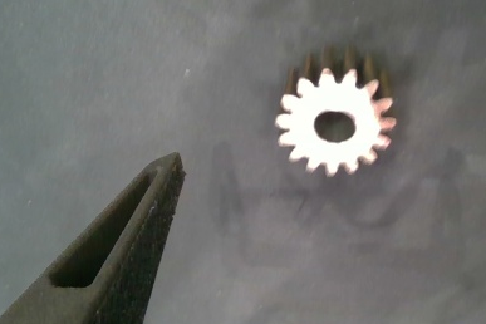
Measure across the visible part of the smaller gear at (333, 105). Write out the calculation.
Real span ≈ 4.3 cm
Opposite edges: (325, 51), (342, 166)
Span in the image = √((342 − 325)² + (166 − 51)²) = 116 px
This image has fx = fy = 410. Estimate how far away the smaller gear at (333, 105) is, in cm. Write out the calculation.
Depth = focal length × real span ÷ span in the image = 410 × 4.3 ÷ 116 = 15.2 cm
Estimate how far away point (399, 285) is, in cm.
23.2
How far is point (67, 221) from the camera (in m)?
0.214
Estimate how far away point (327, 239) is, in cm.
21.3
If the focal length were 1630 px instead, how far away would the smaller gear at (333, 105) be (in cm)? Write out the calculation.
Depth = focal length × real span ÷ span in the image = 1630 × 4.3 ÷ 116 = 60.4 cm
